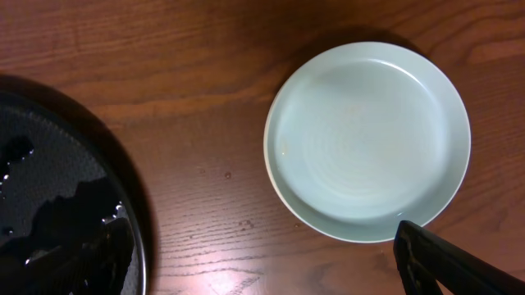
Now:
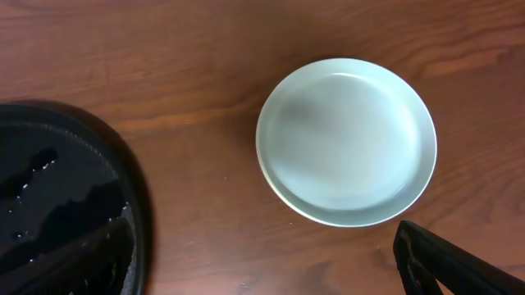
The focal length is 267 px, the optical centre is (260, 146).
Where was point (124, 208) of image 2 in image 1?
[117, 207]
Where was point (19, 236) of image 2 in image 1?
[11, 232]
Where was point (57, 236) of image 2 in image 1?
[52, 233]
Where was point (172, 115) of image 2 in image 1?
[164, 100]
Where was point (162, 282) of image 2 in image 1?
[165, 277]
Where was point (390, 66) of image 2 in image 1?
[430, 48]
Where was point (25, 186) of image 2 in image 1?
[5, 177]
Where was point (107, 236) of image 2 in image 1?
on the gripper
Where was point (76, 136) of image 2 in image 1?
[52, 124]
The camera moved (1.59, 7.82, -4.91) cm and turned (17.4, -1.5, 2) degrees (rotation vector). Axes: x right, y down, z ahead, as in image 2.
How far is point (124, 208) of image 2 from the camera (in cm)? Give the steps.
Same point in image 1: (117, 207)
Lens distortion: small
With the camera's turn undone = (117, 207) rotated by (-17.4, 1.5, -2) degrees = (112, 306)
Disparity in y = 306 − 208 = 98 px
Pixels from centre = 306 − 146 = 160 px
Depth = (focal length × move down − pixels from centre × move ahead) / disparity = (267 × 7.82 − 160 × (-4.91)) / 98 = (2087.94 − (-785.6)) / 98 = 2873.54 / 98 = 29.3 cm
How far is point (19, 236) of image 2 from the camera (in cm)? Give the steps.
Same point in image 1: (11, 232)
Lens distortion: small
With the camera's turn undone = (11, 232) rotated by (-17.4, 1.5, -2) degrees = (-11, 341)
Disparity in y = 341 − 236 = 105 px
Pixels from centre = 341 − 146 = 195 px
Depth = (focal length × move down − pixels from centre × move ahead) / disparity = (267 × 7.82 − 195 × (-4.91)) / 105 = (2087.94 − (-957.45)) / 105 = 3045.39 / 105 = 29.0 cm
